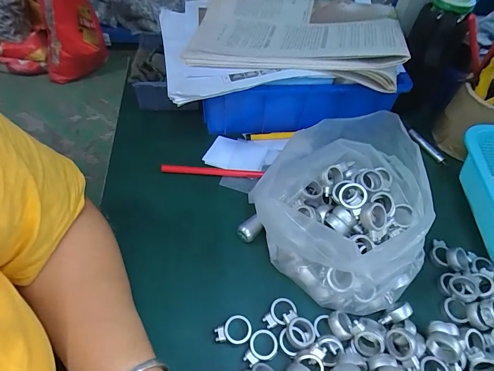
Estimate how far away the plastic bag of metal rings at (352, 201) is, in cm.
32.8
